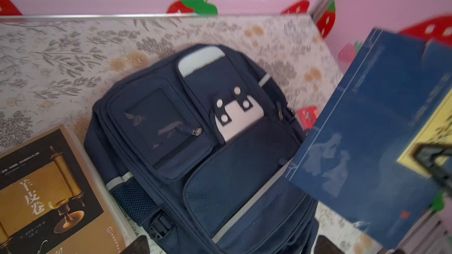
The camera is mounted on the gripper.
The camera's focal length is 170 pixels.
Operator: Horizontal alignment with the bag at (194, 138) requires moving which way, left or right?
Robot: left
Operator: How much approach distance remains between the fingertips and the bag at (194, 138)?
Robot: approx. 0.223 metres
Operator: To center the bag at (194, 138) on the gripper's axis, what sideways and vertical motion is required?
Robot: left 0.066 metres, down 0.044 metres
